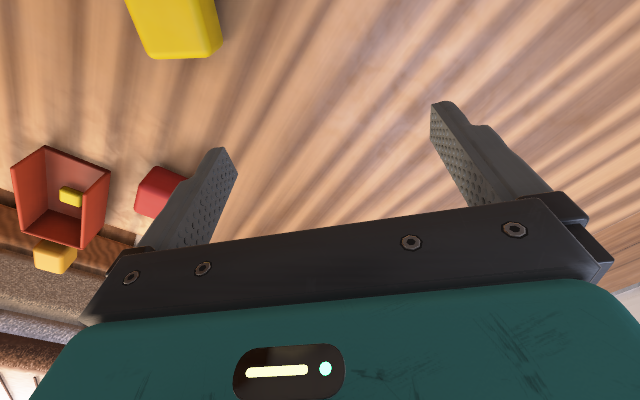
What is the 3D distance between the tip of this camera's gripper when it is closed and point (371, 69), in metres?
0.18

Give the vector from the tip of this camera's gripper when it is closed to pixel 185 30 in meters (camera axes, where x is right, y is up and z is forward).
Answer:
(-0.115, 0.110, 0.077)

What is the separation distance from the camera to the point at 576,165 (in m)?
0.37

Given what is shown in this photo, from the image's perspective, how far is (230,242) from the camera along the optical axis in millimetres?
72

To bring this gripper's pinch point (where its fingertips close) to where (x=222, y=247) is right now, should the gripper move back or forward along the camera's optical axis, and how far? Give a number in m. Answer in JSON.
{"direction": "back", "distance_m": 0.078}

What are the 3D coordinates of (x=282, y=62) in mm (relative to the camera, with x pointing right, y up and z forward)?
(-40, 146, 287)

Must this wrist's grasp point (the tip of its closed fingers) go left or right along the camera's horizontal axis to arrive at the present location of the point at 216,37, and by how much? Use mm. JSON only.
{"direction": "left", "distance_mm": 99}

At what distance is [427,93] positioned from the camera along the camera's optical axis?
30.6cm

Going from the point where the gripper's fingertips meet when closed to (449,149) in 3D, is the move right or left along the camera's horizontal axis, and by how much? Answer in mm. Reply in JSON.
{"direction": "right", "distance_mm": 53}

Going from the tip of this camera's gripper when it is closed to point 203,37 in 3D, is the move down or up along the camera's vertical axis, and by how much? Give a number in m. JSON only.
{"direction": "up", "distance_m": 0.107}

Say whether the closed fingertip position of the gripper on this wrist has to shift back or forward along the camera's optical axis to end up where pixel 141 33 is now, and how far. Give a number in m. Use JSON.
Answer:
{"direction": "forward", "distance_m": 0.079}

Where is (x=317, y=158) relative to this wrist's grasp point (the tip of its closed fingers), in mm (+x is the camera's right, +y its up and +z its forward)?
(-6, 24, 217)

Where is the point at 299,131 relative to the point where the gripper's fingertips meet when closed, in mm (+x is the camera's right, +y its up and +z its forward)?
(-28, 54, 191)

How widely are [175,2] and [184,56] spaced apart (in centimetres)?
4.0

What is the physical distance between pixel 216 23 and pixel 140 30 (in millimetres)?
64

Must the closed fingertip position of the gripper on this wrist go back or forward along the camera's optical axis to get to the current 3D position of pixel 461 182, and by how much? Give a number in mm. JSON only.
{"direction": "back", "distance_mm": 42}

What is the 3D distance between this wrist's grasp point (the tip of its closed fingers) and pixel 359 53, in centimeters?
18.2

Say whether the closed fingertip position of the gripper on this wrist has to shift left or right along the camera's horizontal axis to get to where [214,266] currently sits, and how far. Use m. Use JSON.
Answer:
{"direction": "left", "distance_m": 0.029}

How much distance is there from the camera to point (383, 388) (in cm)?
4.0

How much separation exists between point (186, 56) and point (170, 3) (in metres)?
0.04
